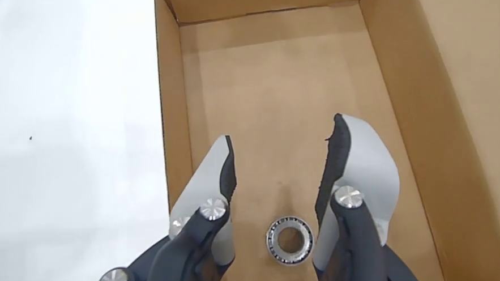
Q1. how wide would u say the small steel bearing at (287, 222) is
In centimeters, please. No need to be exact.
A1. 4 cm

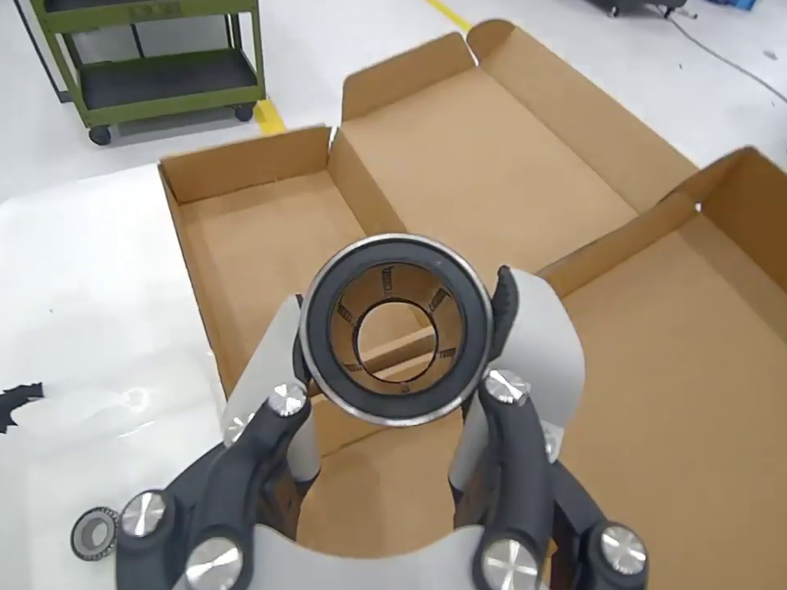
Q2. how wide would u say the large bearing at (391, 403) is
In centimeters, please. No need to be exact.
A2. 5 cm

